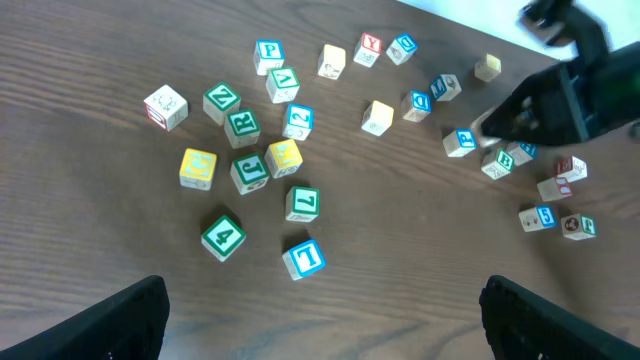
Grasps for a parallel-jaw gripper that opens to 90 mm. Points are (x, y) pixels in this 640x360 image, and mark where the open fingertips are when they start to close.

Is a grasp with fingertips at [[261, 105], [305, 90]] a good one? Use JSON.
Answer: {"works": true}

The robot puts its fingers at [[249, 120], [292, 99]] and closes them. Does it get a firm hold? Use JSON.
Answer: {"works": false, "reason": "finger_hits_object"}

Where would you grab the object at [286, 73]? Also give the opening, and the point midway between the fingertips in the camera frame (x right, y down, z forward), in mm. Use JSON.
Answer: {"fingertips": [[256, 94], [303, 86]], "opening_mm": 67, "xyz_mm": [-53, -115, 416]}

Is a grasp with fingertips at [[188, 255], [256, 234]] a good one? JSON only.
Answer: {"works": true}

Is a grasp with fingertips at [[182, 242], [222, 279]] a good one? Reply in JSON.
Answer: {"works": false, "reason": "slips"}

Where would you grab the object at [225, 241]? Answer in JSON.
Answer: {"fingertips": [[203, 223], [241, 260]]}

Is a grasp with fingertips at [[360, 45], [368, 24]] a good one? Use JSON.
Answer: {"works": false, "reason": "finger_hits_object"}

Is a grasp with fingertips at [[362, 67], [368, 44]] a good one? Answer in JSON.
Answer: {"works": true}

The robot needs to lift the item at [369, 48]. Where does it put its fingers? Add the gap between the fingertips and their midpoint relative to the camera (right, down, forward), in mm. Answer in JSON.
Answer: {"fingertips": [[348, 47], [379, 61]], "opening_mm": 53, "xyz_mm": [63, -191, 489]}

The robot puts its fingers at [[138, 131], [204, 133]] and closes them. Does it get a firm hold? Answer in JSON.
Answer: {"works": false, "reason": "slips"}

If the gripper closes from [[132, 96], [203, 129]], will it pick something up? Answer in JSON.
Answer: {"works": true}

